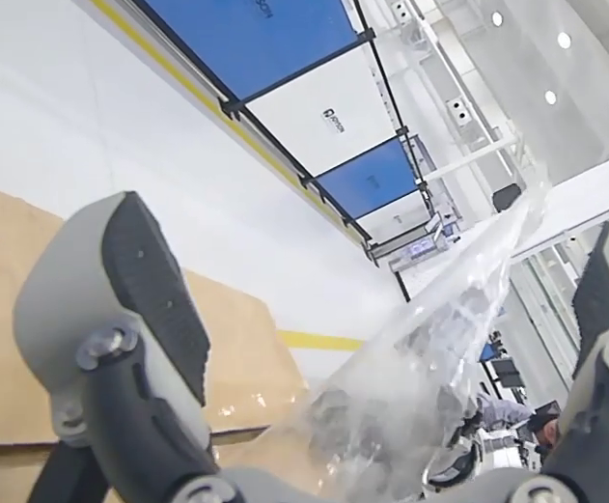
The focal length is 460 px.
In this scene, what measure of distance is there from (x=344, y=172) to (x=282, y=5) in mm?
2159

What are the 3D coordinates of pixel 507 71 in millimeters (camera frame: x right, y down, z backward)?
(4298, -3833, -9057)

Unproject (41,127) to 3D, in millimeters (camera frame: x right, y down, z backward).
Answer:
(-804, -380, -1489)

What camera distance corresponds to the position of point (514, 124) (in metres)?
8.949

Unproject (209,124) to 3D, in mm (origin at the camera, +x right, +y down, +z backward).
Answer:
(-579, -783, -2875)

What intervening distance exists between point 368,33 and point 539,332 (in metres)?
9.097

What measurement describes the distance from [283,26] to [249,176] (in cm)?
99.6

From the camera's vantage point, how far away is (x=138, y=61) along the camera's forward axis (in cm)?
230.3

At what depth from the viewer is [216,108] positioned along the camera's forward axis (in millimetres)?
3085

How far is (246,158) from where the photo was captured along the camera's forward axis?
3.265m

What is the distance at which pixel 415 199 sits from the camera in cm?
576.4

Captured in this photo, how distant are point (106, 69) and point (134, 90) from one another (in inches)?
6.67

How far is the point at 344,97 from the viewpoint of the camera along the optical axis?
3497mm

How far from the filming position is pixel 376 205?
5543 mm

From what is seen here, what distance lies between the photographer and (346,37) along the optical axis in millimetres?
2945

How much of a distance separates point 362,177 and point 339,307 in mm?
1510

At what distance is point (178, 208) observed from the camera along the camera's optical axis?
2080 millimetres

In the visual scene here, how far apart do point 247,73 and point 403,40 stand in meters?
7.812
